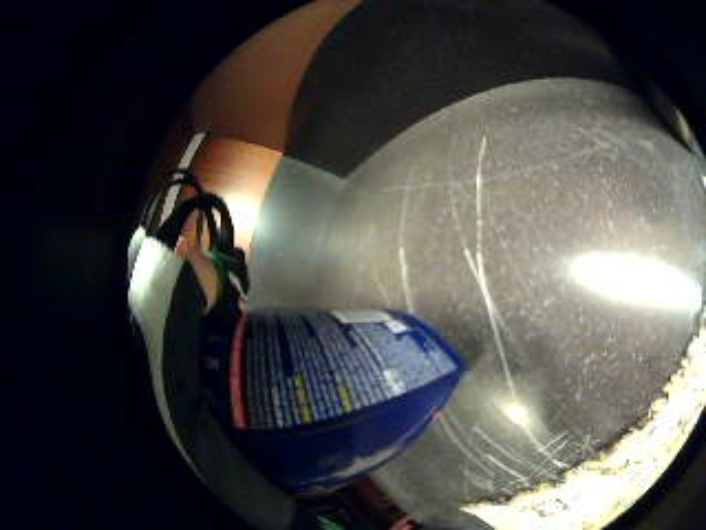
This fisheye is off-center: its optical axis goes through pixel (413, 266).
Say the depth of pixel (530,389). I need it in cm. approx. 11.2 cm
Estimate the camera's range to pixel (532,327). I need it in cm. approx. 13.1 cm
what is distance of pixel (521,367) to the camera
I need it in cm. approx. 12.7 cm
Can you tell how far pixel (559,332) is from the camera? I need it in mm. approx. 112 mm
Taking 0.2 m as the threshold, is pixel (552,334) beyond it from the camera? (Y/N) N
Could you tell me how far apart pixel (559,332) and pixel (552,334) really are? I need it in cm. approx. 0.6 cm
